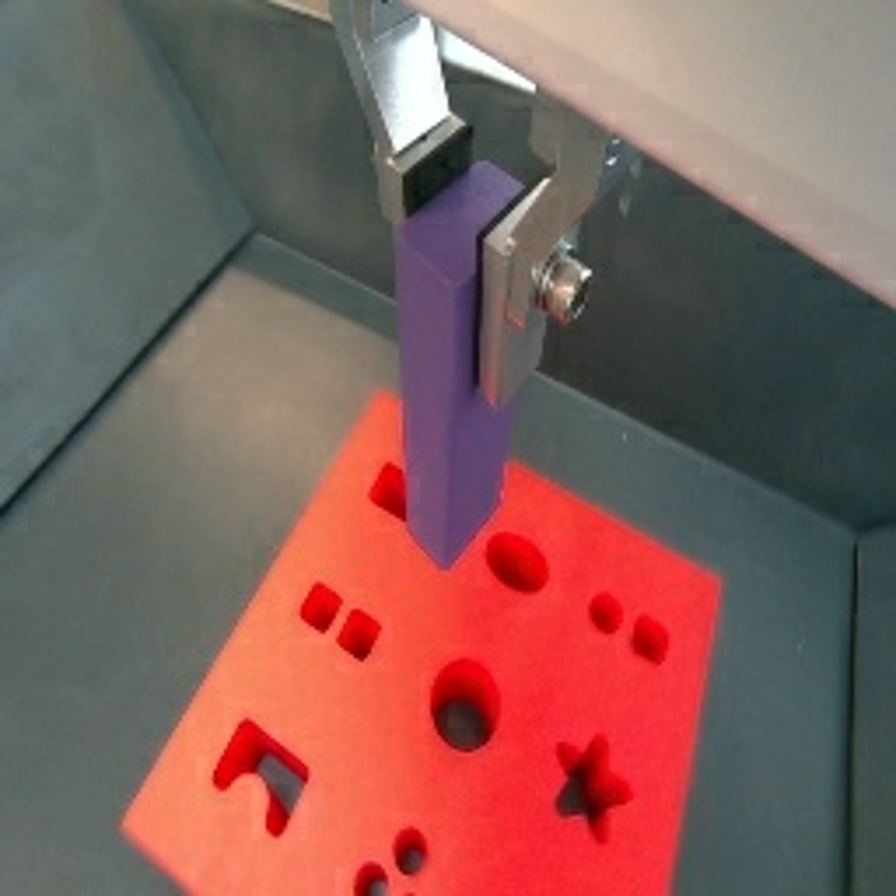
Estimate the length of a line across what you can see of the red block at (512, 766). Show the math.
Actual span ≈ 22.7 cm
Edges: (244, 617), (672, 855)
Span in the image = √((672 − 244)² + (855 − 617)²) = 490 px
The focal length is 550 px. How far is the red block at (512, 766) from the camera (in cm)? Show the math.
Depth = focal length × actual span ÷ span in the image = 550 × 22.7 ÷ 490 = 25.5 cm
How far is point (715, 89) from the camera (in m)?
0.062
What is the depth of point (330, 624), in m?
0.321
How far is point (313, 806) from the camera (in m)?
0.251
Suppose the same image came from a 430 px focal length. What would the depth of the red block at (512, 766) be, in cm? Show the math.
Depth = focal length × actual span ÷ span in the image = 430 × 22.7 ÷ 490 = 19.9 cm
